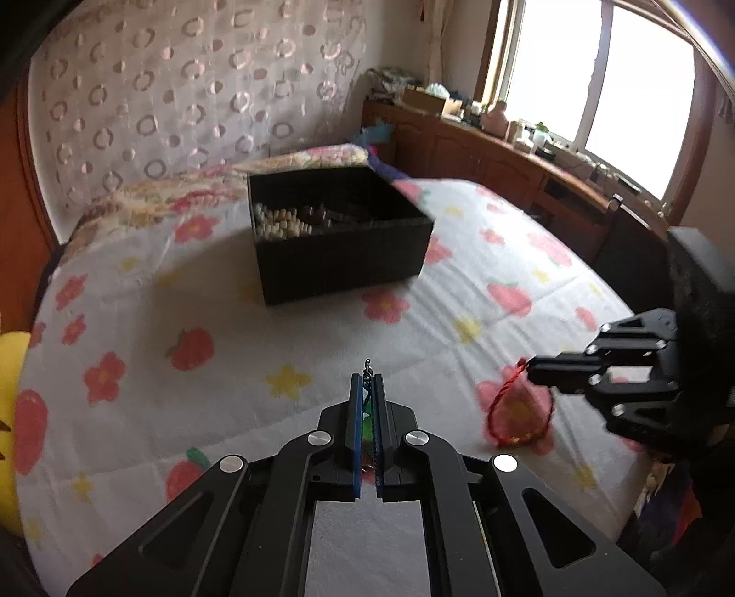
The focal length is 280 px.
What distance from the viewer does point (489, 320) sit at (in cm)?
21.5

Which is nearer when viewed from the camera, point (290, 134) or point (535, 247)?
point (535, 247)

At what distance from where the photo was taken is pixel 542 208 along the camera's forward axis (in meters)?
1.086

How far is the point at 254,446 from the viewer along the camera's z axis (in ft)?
0.422

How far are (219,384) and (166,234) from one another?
0.677 ft

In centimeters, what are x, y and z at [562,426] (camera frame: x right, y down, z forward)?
(13.8, 8.1, 15.3)

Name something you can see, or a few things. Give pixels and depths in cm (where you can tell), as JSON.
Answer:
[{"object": "black open box", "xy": [337, 239], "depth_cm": 17.5}, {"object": "wooden sideboard", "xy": [505, 160], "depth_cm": 114.5}, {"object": "green-stone chain bracelet", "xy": [367, 415]}]

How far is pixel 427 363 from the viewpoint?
180mm

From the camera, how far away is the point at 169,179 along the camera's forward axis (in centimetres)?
93.4

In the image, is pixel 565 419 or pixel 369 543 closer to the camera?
pixel 369 543

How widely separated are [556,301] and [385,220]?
19.5 centimetres

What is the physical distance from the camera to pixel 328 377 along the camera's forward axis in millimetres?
164

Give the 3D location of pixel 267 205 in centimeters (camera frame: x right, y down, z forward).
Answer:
(-9.9, -10.6, 25.4)

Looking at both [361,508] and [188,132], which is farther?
[188,132]

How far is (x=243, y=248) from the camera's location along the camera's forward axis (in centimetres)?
24.0

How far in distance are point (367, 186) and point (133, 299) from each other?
0.251 m

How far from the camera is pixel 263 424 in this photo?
0.138 meters

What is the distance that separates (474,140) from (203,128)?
166.2 centimetres
